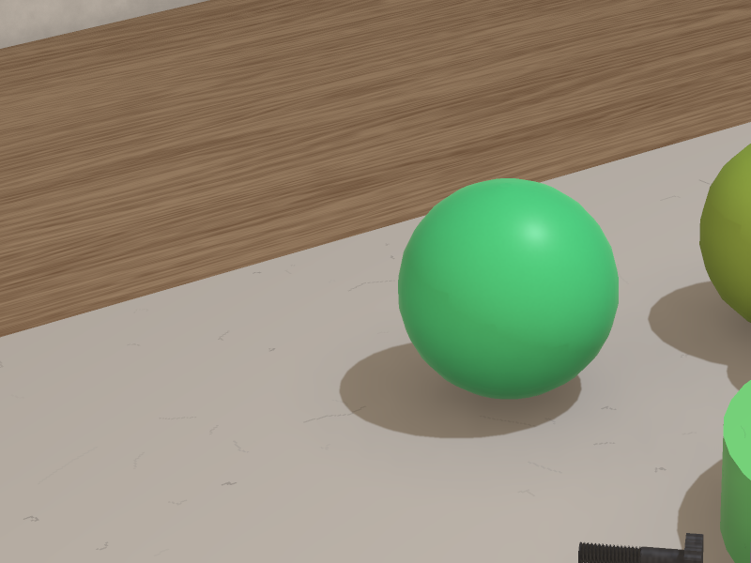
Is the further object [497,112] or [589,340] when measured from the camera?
[497,112]

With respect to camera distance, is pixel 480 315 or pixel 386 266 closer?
pixel 480 315

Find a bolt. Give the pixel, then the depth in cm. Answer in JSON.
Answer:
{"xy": [643, 553], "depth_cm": 38.6}

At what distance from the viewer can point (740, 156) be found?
0.49 meters

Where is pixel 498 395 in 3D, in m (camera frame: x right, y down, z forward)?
(0.031, 0.029, 0.458)

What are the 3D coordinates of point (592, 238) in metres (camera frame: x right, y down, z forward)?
(0.054, -0.011, 0.450)

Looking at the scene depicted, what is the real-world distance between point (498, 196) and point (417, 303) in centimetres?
3.3

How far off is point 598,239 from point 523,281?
0.088 ft

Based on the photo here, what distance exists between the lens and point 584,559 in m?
0.39

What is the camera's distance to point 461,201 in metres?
0.45

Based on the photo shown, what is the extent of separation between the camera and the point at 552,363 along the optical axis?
1.465ft

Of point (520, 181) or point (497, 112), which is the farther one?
point (497, 112)

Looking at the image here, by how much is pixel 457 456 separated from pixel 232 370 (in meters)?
0.08

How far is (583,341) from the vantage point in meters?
0.45

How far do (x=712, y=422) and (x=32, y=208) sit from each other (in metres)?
2.37

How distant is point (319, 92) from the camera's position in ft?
10.51

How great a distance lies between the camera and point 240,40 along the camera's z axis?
353.1 cm

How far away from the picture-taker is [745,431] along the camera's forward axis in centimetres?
40.0
